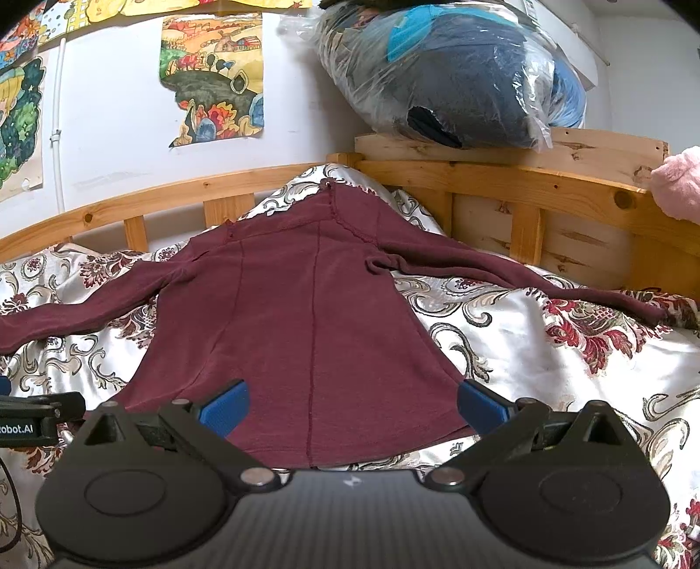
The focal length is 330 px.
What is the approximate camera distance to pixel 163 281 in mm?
448

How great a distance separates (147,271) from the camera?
0.480 meters

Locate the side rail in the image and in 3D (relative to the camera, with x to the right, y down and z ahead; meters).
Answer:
[525,184], at (0.243, -0.170, 0.392)

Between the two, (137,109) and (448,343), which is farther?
(137,109)

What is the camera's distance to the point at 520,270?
0.368 metres

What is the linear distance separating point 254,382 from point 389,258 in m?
0.279

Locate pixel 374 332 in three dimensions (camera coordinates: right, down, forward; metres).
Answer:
(0.022, 0.030, 0.353)

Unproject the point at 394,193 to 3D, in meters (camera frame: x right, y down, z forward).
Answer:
(0.085, -0.231, 0.647)

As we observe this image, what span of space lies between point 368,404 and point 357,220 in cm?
35.2

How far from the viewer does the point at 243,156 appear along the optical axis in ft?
2.323

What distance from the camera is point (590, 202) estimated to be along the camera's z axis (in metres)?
0.312

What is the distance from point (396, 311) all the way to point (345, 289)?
0.309ft

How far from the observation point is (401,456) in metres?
0.224

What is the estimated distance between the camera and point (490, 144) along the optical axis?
375 millimetres

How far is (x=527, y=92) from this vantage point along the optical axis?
0.927 feet

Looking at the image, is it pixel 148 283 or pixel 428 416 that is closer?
pixel 428 416

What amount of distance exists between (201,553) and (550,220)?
503mm

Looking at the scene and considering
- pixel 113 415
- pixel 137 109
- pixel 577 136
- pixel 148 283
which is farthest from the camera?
pixel 137 109
